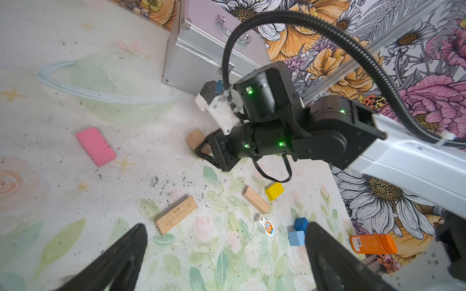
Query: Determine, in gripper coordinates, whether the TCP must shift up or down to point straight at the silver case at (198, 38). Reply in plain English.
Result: In the tool frame, the vertical direction toward the silver case at (198, 38) is up.
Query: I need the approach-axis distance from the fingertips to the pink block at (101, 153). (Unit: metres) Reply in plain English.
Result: The approach-axis offset between the TCP and the pink block at (101, 153) is 0.175 metres.
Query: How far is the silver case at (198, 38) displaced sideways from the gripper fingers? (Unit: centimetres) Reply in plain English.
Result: The lateral shift required before the jaws line up with the silver case at (198, 38) is 5.5 centimetres left.
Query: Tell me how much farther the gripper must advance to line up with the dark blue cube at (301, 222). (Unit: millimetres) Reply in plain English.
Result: Measured along the approach axis, the fingertips are short of the dark blue cube at (301, 222) by 243 millimetres.
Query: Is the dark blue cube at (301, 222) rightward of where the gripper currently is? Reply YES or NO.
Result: YES
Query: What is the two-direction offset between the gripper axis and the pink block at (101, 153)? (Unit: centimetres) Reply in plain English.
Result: Aligning the claw with the pink block at (101, 153) in the gripper's frame takes 20.7 centimetres left and 5.2 centimetres down.
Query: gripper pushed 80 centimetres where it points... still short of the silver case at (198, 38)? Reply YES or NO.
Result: NO
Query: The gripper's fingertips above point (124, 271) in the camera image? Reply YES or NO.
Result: YES.
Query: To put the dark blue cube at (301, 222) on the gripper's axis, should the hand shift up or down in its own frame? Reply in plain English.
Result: To aim directly at the dark blue cube at (301, 222), the end effector must shift, in its own frame, down.
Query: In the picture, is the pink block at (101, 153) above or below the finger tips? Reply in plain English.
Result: In the picture, the pink block at (101, 153) is above the finger tips.
